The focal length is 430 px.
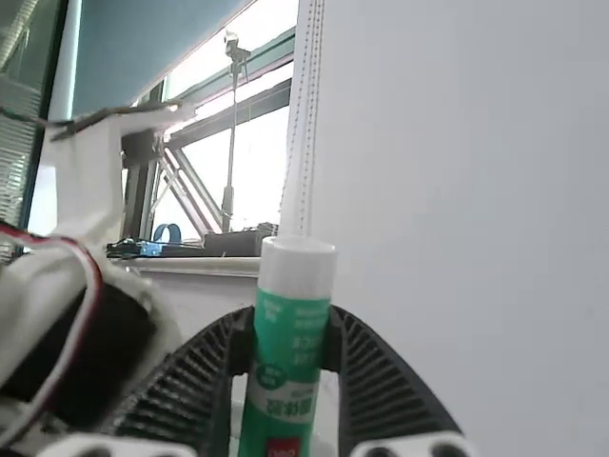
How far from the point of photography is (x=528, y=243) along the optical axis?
1.414 feet

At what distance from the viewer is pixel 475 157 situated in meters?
0.485

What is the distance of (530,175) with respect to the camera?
0.440 meters

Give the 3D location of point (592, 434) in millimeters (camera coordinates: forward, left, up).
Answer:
(367, -241, -177)

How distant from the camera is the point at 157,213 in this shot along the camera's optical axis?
1.582 meters

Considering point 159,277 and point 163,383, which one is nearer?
point 163,383

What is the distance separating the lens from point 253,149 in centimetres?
114.6

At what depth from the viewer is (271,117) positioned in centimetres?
110.8

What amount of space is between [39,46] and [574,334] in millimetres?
2979

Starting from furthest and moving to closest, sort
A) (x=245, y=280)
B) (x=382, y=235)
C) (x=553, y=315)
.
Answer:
(x=245, y=280) → (x=382, y=235) → (x=553, y=315)

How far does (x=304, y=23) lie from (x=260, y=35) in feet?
1.666

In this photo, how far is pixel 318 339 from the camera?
120mm

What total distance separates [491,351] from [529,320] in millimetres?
51

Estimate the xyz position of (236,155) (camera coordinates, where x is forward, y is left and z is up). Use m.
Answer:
(1.194, 0.210, 0.205)

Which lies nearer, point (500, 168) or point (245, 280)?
point (500, 168)

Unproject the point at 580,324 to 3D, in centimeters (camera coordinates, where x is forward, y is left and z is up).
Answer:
(38.7, -24.2, -8.6)

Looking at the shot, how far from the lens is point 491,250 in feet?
1.498

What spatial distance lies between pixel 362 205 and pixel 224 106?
85.4cm

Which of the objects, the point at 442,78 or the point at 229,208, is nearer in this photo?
the point at 442,78

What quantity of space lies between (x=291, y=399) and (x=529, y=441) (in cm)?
38.2

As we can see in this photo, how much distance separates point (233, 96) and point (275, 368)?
1.226 metres

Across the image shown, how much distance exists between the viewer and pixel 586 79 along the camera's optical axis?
0.416 meters

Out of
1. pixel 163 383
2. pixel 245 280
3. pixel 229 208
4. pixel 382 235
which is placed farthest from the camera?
pixel 229 208
